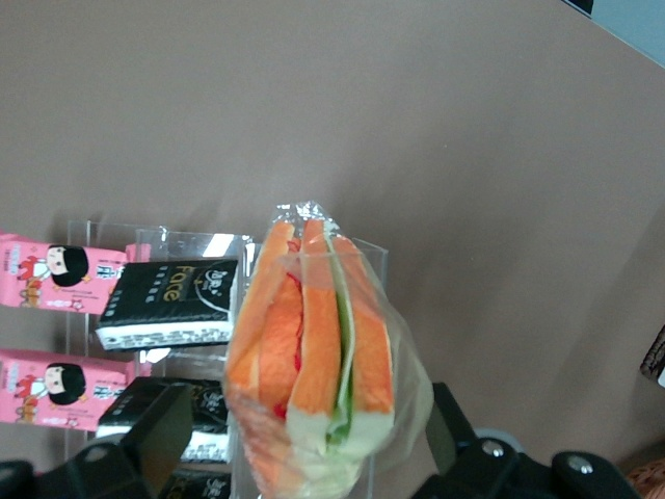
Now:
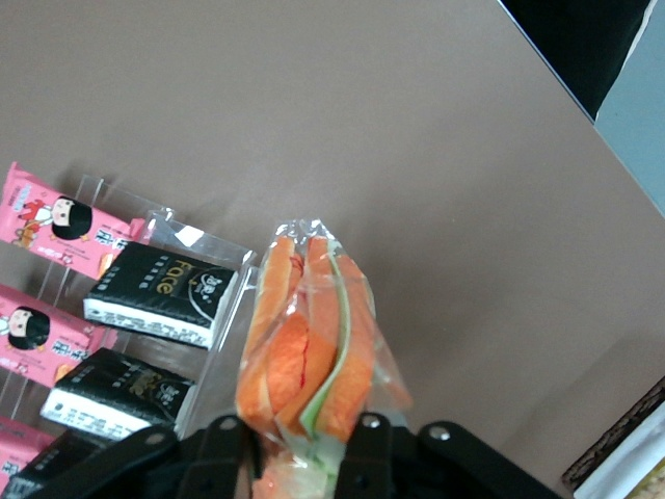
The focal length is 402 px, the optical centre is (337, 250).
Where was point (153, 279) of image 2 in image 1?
[157, 290]
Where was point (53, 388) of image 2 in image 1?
[98, 426]
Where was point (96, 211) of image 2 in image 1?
[88, 249]
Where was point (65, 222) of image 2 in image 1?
[63, 270]
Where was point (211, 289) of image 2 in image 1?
[218, 282]
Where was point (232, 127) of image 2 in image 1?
[195, 127]
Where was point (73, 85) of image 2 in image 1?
[30, 139]
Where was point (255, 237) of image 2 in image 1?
[254, 227]
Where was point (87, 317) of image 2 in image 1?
[107, 348]
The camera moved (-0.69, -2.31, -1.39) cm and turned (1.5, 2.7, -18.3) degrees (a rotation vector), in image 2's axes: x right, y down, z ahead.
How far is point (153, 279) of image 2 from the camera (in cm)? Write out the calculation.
Same point in image 1: (157, 290)
Lens distortion: small
Without the rotation = (157, 290) rotated by (-1.5, -2.7, 18.3) degrees = (129, 238)
Parallax in y = 238 - 279 = -41 px
Pixels from centre = 238 - 250 = -12 px
Depth = (focal length * move down - pixels from centre * move ahead) / parallax = (402 * (-2.31) - (-12) * (-1.39)) / (-41) = (-928.62 - 16.68) / (-41) = -945.3 / (-41) = 23.1 cm
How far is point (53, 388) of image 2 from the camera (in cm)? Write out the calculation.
Same point in image 1: (98, 426)
Lens distortion: small
Without the rotation = (98, 426) rotated by (-1.5, -2.7, 18.3) degrees = (22, 353)
Parallax in y = 353 - 388 = -35 px
Pixels from centre = 353 - 250 = 103 px
Depth = (focal length * move down - pixels from centre * move ahead) / parallax = (402 * (-2.31) - 103 * (-1.39)) / (-35) = (-928.62 - (-143.17)) / (-35) = -785.45 / (-35) = 22.4 cm
